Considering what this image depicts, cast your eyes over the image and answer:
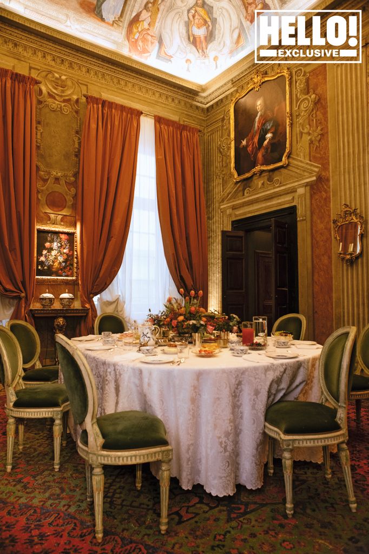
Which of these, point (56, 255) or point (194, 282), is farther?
point (194, 282)

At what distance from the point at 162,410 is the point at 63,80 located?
5.87 metres

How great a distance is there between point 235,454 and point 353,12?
563cm

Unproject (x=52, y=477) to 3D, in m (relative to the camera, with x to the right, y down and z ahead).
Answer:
(-0.85, 1.30, 2.46)

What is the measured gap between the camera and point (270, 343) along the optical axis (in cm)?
325

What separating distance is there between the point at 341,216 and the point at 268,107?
2.40 meters

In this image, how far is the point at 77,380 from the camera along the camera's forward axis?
193 cm

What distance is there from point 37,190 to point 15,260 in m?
1.19

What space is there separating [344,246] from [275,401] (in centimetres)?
317

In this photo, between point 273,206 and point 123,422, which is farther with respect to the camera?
point 273,206

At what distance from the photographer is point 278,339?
306 centimetres

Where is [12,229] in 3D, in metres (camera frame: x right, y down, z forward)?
(-2.47, -0.69, 5.45)

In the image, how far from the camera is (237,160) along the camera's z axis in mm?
6902

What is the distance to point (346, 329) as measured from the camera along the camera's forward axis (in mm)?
2277

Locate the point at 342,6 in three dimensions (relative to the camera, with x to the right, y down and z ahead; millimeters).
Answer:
(2115, -3623, 5105)

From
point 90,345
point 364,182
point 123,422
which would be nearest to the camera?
point 123,422

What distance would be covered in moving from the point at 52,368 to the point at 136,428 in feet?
5.84

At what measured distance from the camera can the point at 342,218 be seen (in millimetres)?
5039

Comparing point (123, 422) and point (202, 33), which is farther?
point (202, 33)

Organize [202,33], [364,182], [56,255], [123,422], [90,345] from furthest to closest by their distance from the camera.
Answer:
1. [202,33]
2. [56,255]
3. [364,182]
4. [90,345]
5. [123,422]

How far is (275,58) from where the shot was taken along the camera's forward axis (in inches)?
243

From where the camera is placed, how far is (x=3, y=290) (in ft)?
17.4

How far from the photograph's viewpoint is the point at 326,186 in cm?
532
